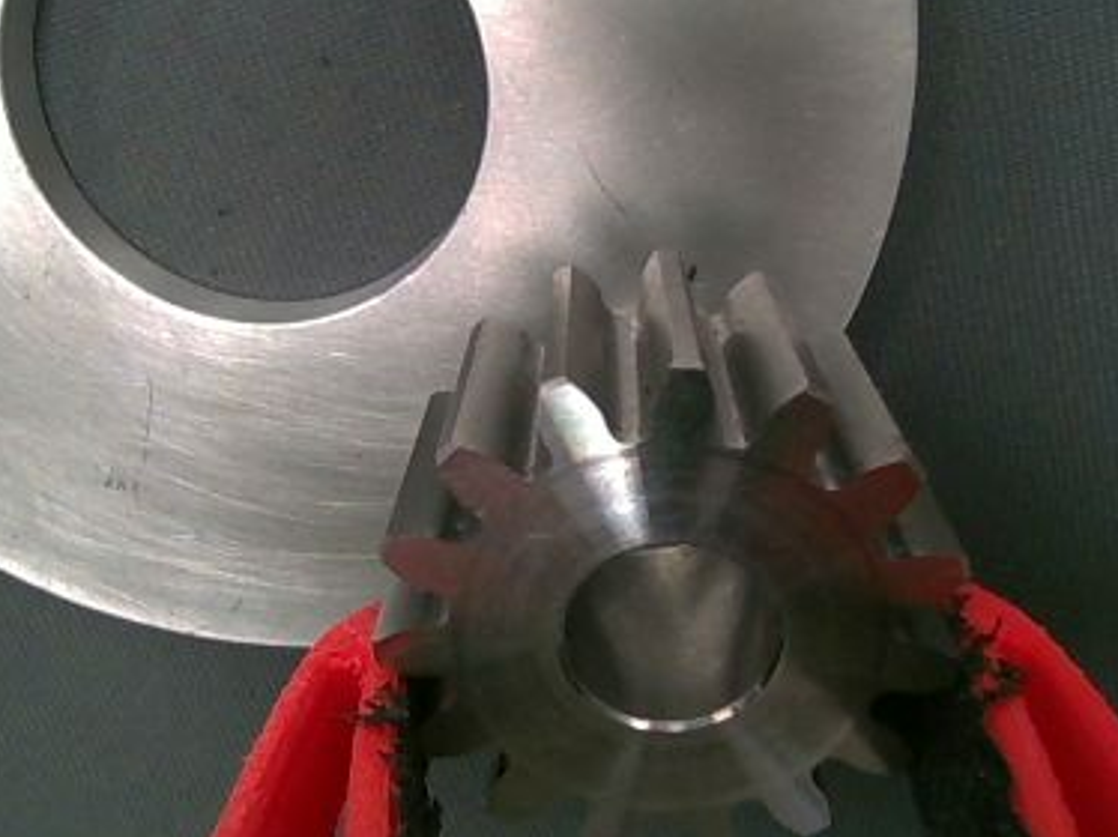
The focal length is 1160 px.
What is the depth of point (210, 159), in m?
0.125
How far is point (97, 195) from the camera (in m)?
0.126
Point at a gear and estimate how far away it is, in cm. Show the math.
Location: (668, 554)
Edge pixels: (409, 474), (947, 653)
Apparent span = √((947 - 409)² + (653 - 474)²) = 567 px
True span ≈ 4.0 cm
Depth = focal length × true span / apparent span = 1160 × 4.0 / 567 = 8.2 cm
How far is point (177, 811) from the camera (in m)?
0.160
